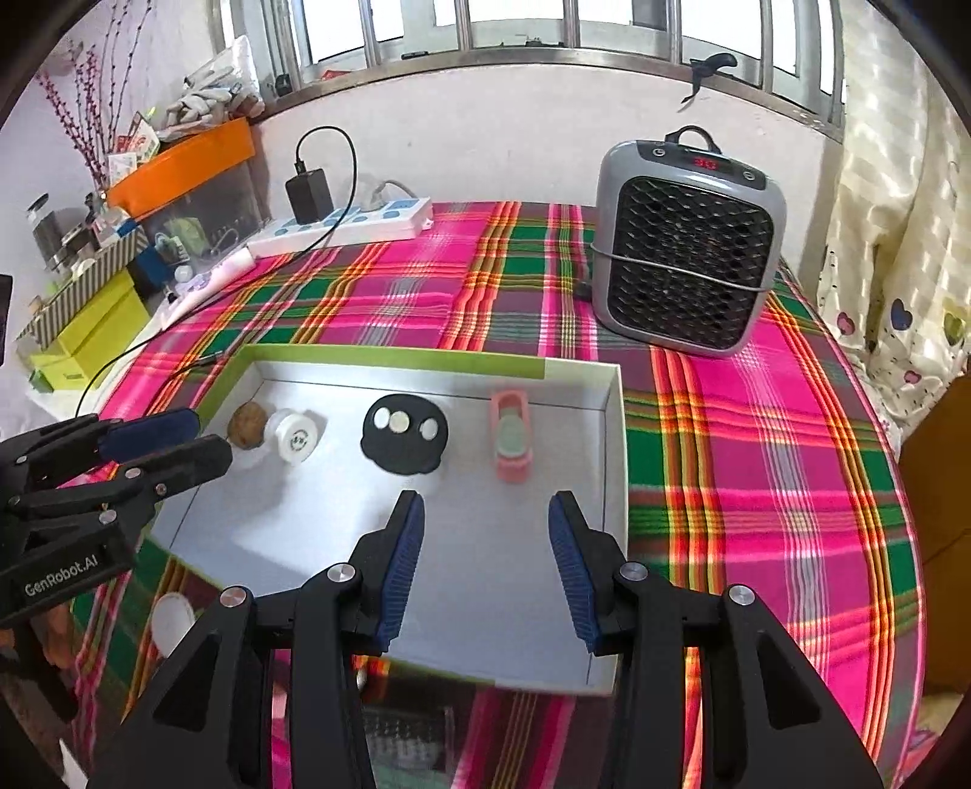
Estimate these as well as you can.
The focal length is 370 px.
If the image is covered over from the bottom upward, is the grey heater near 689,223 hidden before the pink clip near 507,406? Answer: no
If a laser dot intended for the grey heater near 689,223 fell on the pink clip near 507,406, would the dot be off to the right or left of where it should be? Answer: left
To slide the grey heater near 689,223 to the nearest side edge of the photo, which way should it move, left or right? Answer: right
